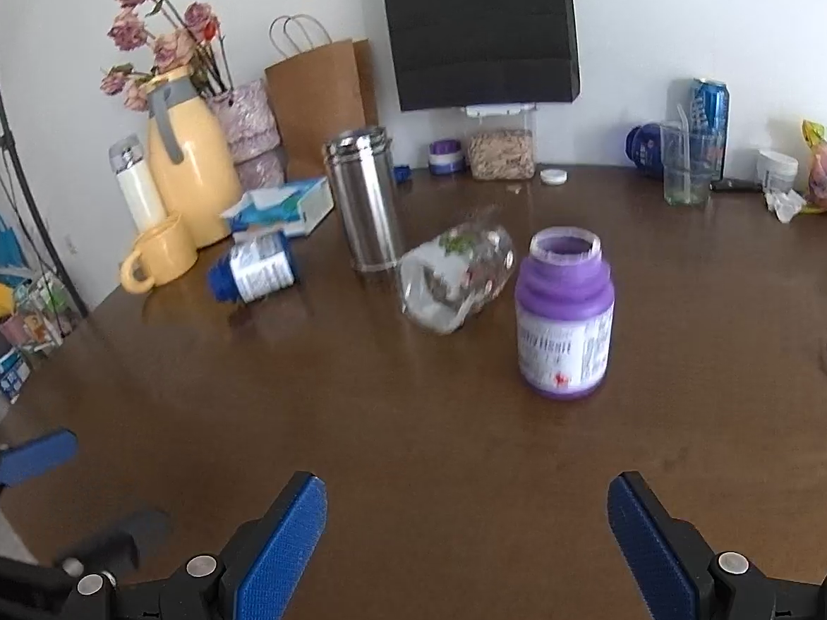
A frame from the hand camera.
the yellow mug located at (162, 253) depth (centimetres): 50.7
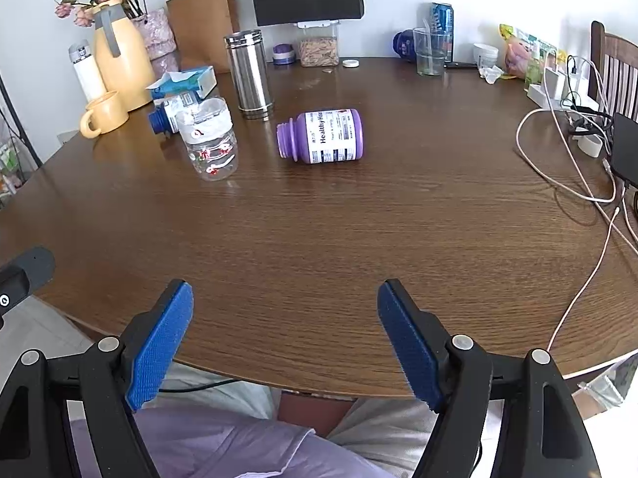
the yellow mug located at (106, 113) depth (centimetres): 58.4
